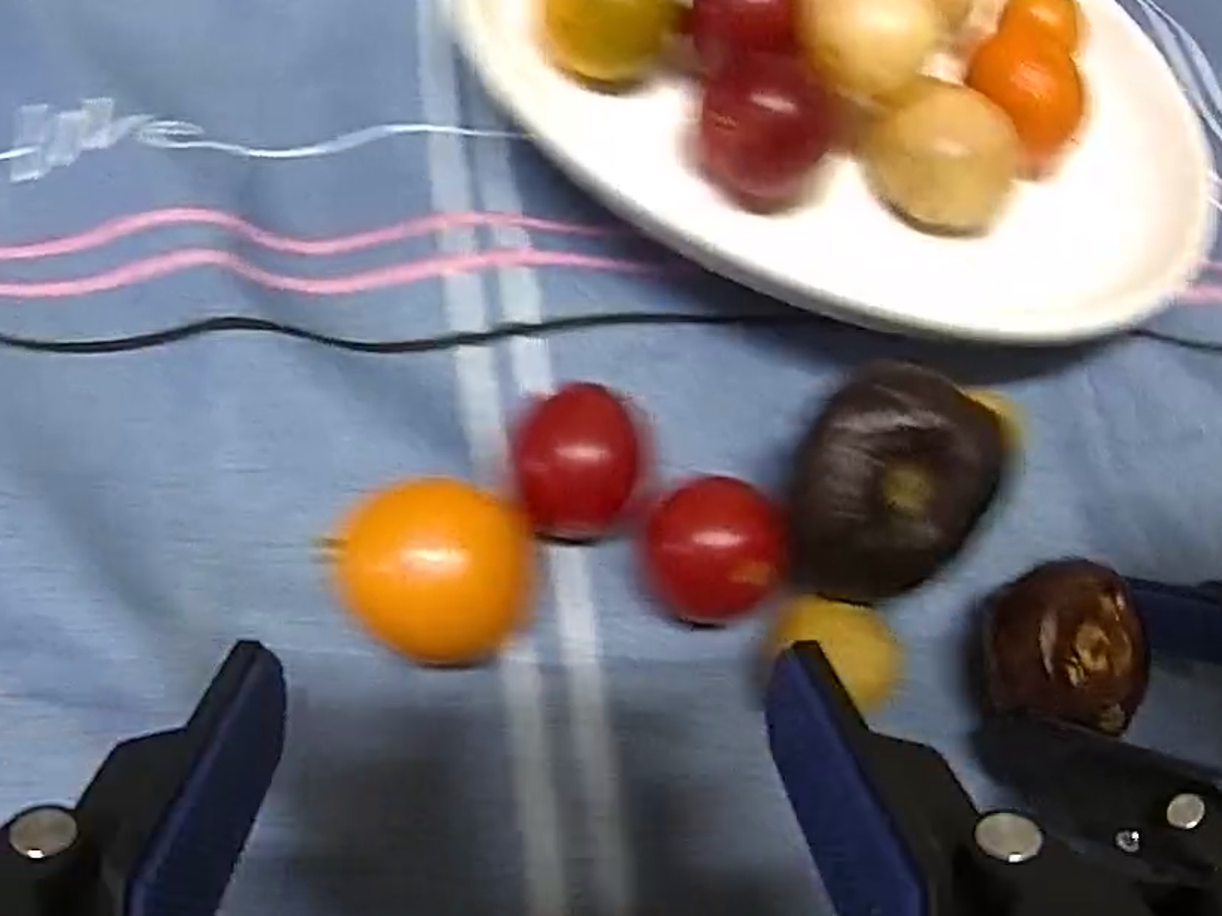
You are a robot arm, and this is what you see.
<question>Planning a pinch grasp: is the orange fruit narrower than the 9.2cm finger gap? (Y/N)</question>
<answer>Y</answer>
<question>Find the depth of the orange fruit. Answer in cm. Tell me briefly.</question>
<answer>Estimated at 16.4cm.</answer>
